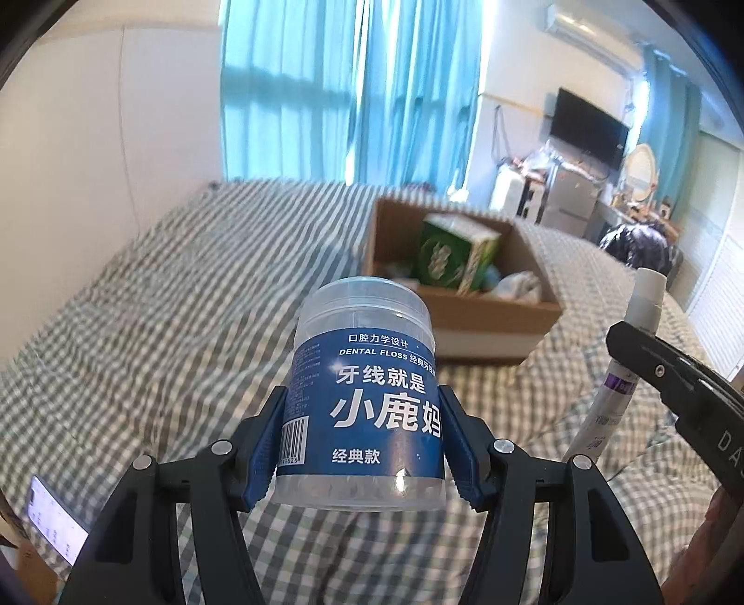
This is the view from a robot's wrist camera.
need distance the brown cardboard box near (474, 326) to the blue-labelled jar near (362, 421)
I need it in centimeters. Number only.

21.9

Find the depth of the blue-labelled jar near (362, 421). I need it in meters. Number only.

0.078

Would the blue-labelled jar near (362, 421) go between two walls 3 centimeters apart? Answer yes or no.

No.

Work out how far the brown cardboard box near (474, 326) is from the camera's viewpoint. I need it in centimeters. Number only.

26.5

